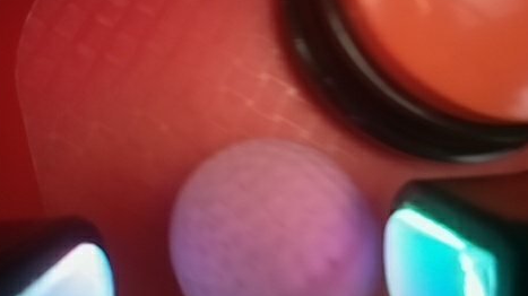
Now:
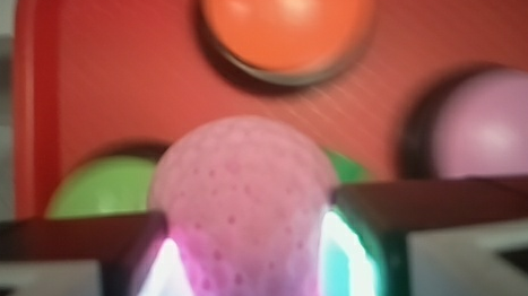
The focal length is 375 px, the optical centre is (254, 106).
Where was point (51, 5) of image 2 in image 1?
[0, 52]
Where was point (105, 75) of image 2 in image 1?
[139, 170]
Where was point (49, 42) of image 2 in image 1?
[11, 128]
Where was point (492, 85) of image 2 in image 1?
out of view
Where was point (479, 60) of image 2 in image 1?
out of view
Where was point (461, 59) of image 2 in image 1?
out of view
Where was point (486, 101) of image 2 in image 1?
out of view
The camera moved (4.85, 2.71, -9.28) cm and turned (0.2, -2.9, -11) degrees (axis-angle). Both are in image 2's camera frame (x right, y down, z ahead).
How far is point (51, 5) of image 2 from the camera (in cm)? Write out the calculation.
Same point in image 1: (0, 52)
Lens distortion: too large to triangulate
Estimated depth ≈ 18.5 cm
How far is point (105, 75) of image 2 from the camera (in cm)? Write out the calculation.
Same point in image 1: (139, 170)
Lens distortion: small
With the camera's turn undone = (139, 170) rotated by (-0.2, 2.9, 11) degrees = (149, 149)
Disparity in y = 149 − 75 = 74 px
Pixels from centre = 149 − 106 = 43 px
Depth = (focal length × move down − pixels from centre × move ahead) / disparity = (375 × 2.71 − 43 × (-9.28)) / 74 = (1016.25 − (-399.04)) / 74 = 1415.29 / 74 = 19.1 cm
